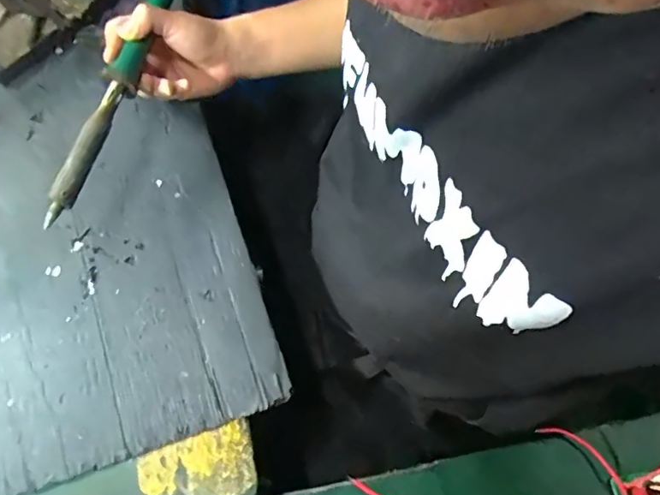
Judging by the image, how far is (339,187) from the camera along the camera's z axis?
448 millimetres

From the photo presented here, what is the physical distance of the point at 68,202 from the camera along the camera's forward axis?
383mm

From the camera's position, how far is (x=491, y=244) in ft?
0.773

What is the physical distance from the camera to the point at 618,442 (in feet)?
1.493

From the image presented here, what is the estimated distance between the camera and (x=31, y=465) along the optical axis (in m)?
0.387

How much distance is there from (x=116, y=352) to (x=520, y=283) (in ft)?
1.135

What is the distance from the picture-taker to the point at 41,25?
1.644 ft

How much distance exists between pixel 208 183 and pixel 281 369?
0.195 meters

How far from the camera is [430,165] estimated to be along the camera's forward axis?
0.273 meters

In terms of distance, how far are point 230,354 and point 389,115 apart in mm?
256

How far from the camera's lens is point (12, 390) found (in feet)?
1.324

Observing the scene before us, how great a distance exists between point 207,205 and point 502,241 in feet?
1.047

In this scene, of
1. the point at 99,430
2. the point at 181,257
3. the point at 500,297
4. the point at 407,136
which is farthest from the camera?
the point at 181,257

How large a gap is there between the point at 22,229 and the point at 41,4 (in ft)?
0.813

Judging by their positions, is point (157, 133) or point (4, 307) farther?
point (157, 133)

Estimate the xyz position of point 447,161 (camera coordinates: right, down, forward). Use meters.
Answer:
(0.058, -0.043, 0.252)

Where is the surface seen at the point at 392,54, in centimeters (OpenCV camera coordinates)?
(3.3, -10.2, 26.7)

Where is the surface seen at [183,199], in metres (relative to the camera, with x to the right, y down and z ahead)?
(-0.143, -0.047, 0.475)

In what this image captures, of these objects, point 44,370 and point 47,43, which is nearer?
point 44,370

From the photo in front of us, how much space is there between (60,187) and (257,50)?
0.757ft

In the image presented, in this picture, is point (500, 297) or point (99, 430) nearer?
point (500, 297)

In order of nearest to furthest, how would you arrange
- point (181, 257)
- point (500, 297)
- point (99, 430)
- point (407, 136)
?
point (500, 297) → point (407, 136) → point (99, 430) → point (181, 257)

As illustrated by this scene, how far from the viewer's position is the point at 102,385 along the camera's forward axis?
41.7cm
